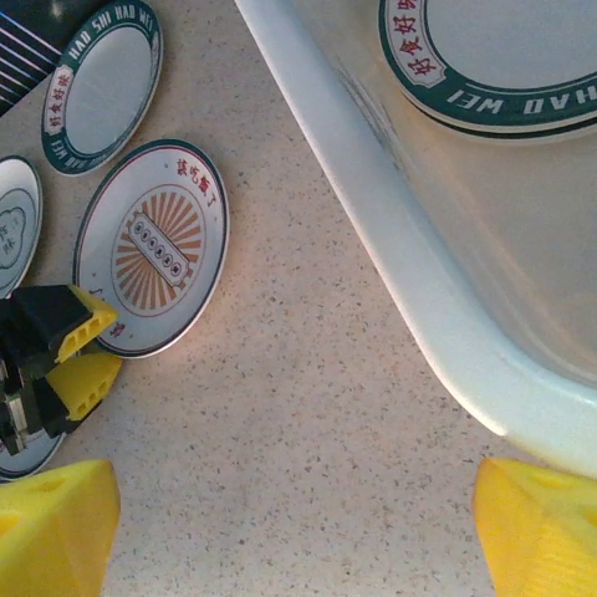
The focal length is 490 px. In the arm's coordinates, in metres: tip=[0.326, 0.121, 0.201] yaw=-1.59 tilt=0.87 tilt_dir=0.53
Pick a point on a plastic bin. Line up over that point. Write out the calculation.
Plastic bin: pixel (527, 260)
Where the gripper would land: (491, 446)
Gap right in the image ≈ 0.028 m
Gap up in the image ≈ 0.093 m
Image right, in the arm's axes = (cos(yaw), sin(yaw)) = (cos(-1.59), sin(-1.59)) = (-0.019, -1.000)
Image up, in the arm's axes = (-sin(yaw), cos(yaw)) = (1.000, -0.019)
Move = gap right × image right + gap up × image up = 0.028 × (-0.019, -1.000) + 0.093 × (1.000, -0.019) = (0.092, -0.030) m
Goal = tip + move = (0.326, 0.121) + (0.092, -0.030) = (0.418, 0.091) m
Length of the move = √(0.092² + (-0.030)²) = 0.097 m
Lined up before moving (within 0.02 m)? 0.097 ≥ 0.02, so no
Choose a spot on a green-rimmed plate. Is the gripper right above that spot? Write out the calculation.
Green-rimmed plate: pixel (503, 67)
Where the gripper would land: (491, 446)
Gap right in the image ≈ 0.032 m
Gap up in the image ≈ 0.193 m
Image right, in the arm's axes = (cos(yaw), sin(yaw)) = (cos(-1.59), sin(-1.59)) = (-0.019, -1.000)
Image up, in the arm's axes = (-sin(yaw), cos(yaw)) = (1.000, -0.019)
Move = gap right × image right + gap up × image up = 0.032 × (-0.019, -1.000) + 0.193 × (1.000, -0.019) = (0.192, -0.036) m
Goal = tip + move = (0.326, 0.121) + (0.192, -0.036) = (0.518, 0.085) m
Length of the move = √(0.192² + (-0.036)²) = 0.195 m
Lined up (within 0.02 m)? 0.195 ≥ 0.02, so no
